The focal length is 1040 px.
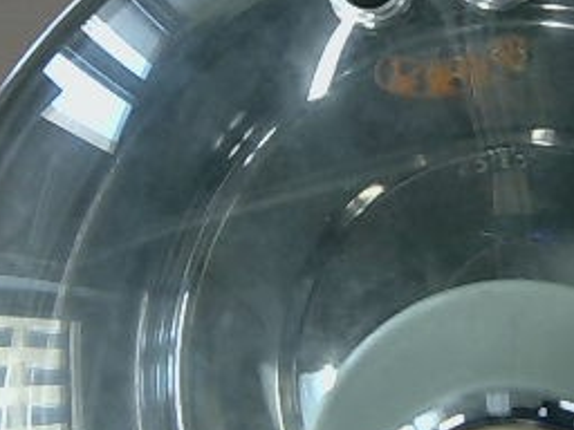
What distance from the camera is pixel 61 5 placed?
1.153 feet

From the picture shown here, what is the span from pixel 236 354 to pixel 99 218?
1.64 inches

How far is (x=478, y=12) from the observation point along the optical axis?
0.675 feet

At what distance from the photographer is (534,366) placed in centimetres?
14.9

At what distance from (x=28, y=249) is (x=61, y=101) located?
3.1 centimetres

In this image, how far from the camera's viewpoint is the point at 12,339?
218 mm

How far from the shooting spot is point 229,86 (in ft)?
0.709

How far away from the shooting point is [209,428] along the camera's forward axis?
23.1 cm

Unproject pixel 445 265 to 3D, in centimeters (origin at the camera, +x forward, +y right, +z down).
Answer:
(21.9, 3.3, 1.1)

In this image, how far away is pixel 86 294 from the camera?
22.1 cm

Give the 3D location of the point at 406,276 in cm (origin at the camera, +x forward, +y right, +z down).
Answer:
(22.2, 2.6, 1.3)

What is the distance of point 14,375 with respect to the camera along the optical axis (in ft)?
0.717

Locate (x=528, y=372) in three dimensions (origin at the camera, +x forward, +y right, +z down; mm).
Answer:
(148, 35, 23)

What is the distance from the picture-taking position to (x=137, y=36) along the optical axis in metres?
0.205
